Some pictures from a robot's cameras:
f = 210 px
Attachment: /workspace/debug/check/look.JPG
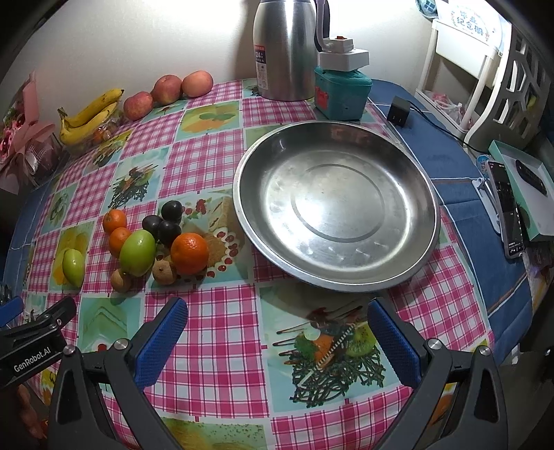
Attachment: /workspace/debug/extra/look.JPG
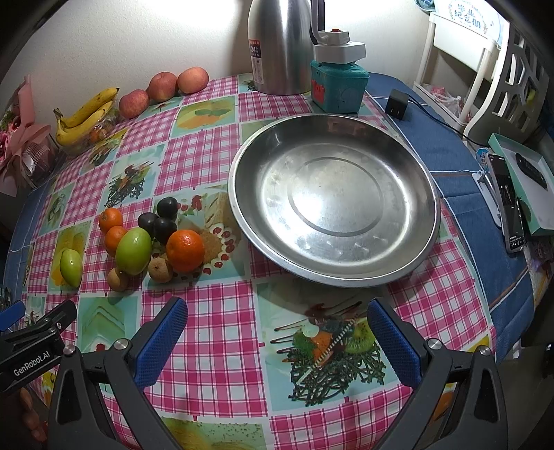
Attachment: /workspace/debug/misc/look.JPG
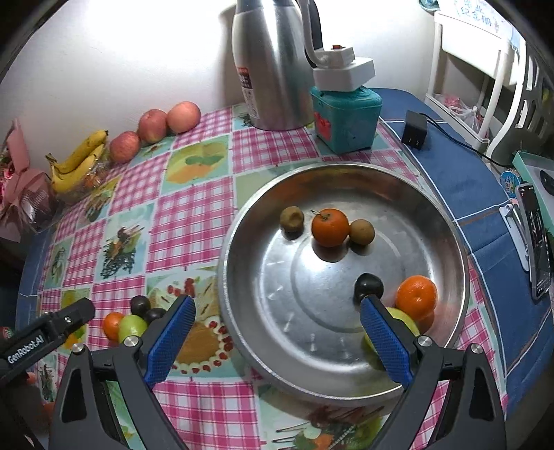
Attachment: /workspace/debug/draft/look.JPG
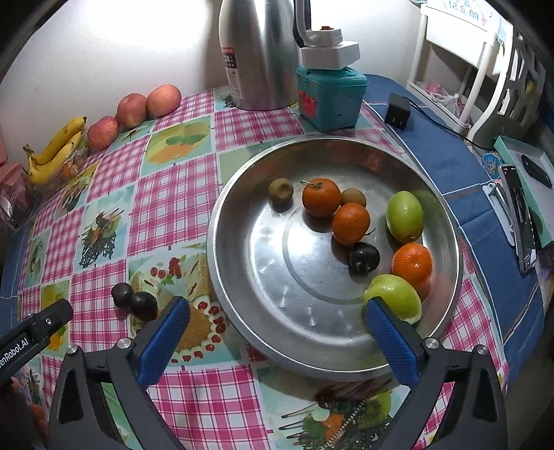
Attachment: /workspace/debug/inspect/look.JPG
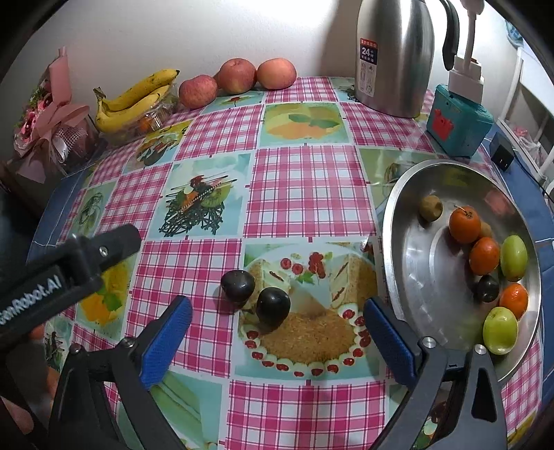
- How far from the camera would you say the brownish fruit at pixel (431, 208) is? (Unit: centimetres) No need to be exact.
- Roughly 16 cm.
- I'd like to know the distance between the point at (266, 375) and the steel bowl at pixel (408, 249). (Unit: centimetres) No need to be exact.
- Roughly 16 cm.
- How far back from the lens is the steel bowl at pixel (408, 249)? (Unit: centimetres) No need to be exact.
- Roughly 16 cm.
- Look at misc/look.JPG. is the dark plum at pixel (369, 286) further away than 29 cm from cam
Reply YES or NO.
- NO.
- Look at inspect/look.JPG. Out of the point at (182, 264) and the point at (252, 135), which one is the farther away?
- The point at (252, 135).
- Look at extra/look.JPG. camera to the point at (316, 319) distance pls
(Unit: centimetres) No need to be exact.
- Roughly 16 cm.
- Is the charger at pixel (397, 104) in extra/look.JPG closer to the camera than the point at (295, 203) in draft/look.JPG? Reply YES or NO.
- NO.
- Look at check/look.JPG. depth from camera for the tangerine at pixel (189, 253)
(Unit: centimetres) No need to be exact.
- Roughly 18 cm.
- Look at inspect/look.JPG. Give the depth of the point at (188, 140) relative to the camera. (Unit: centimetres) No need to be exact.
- Roughly 28 cm.
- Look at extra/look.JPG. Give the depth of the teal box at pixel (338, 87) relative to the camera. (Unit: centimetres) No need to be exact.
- Roughly 25 cm.
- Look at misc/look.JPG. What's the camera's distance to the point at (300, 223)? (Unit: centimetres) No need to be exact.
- Roughly 21 cm.
